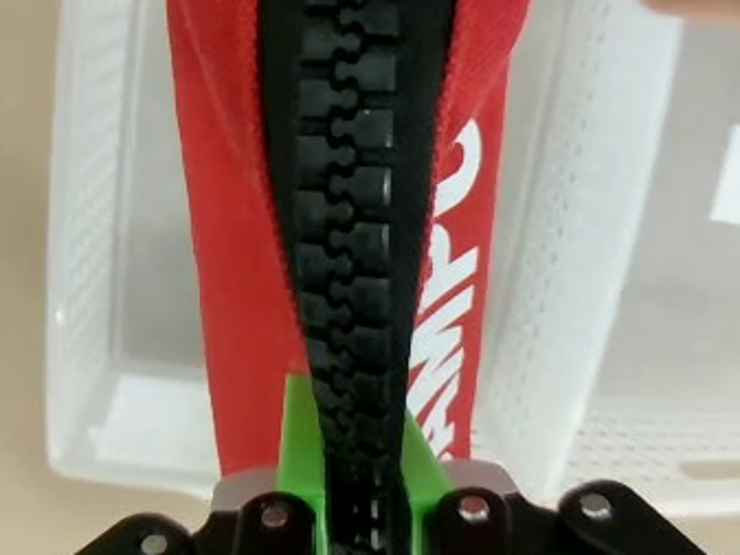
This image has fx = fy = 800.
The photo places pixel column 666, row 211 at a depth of 38 cm.
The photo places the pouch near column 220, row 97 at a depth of 11 cm.
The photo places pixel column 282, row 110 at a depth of 10 cm.
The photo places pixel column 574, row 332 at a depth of 32 cm.
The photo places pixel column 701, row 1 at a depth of 23 cm.
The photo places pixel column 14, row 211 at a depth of 34 cm.
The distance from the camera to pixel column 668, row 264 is 39 cm.
